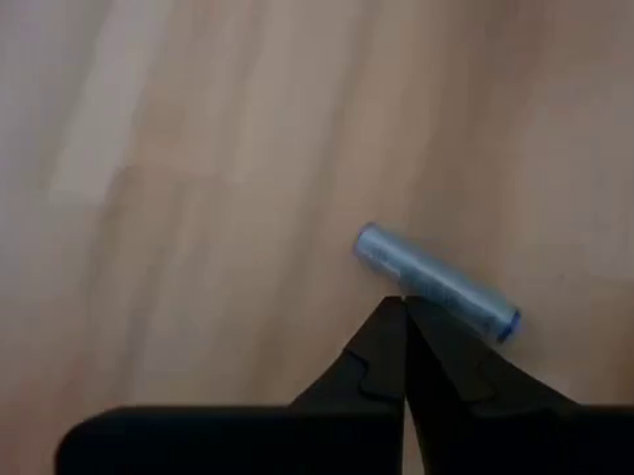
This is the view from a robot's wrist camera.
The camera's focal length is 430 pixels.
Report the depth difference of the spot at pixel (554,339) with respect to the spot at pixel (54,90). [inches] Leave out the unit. -2.1
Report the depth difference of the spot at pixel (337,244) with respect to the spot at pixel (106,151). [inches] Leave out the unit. -1.0
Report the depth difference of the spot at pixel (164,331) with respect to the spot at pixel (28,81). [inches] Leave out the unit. -1.2
